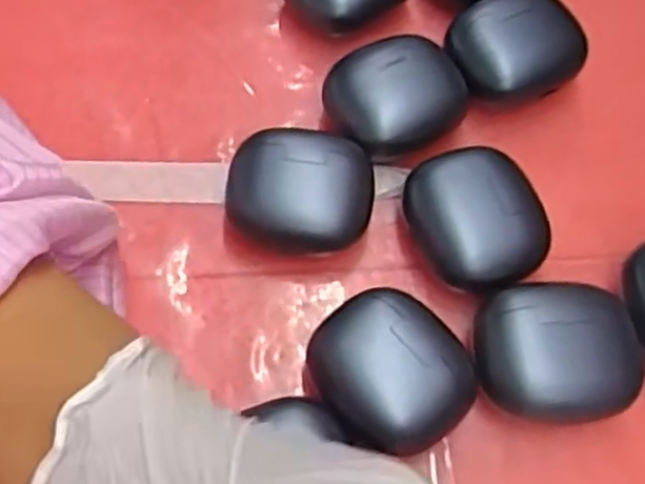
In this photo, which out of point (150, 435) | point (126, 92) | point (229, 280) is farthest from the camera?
point (126, 92)

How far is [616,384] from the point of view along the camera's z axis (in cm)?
27.6

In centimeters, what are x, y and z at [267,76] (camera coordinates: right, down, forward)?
(-2.5, -7.6, 35.6)

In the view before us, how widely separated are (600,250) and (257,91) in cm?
16.2

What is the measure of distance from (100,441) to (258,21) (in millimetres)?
244

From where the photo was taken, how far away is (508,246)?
0.969ft

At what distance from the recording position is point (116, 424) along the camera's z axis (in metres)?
0.181

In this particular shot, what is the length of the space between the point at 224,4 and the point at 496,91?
13.6 centimetres

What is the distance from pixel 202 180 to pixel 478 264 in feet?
0.388

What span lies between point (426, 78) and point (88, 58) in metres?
0.153

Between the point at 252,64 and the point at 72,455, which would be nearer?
the point at 72,455

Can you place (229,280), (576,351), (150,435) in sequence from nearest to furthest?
(150,435)
(576,351)
(229,280)

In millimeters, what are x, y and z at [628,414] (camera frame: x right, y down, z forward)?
(110, 62, 287)

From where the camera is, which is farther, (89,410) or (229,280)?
(229,280)

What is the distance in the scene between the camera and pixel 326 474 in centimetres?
17.2

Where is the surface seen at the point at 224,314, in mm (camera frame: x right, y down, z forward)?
(-39, 28, 305)

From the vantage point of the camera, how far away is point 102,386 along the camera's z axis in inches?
7.24

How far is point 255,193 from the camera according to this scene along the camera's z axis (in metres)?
0.302

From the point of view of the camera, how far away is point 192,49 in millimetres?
358

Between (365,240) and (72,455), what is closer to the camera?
(72,455)

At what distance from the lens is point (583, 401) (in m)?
0.276

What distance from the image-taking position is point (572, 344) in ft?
0.902

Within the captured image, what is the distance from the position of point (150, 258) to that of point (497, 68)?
165 millimetres
